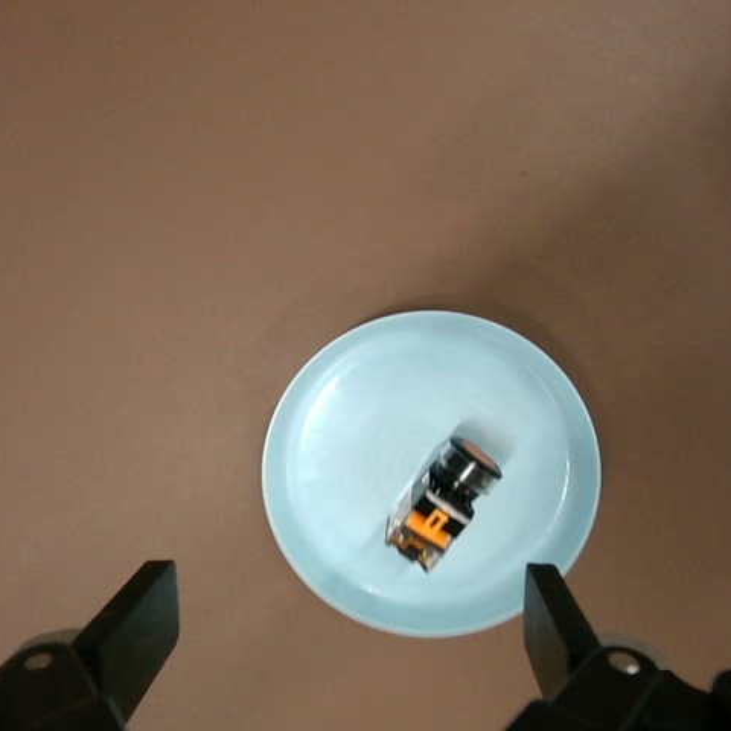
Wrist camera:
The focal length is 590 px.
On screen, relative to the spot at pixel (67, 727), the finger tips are higher.
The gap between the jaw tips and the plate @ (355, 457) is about 17.0 centimeters.
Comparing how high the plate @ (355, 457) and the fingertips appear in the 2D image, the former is higher.
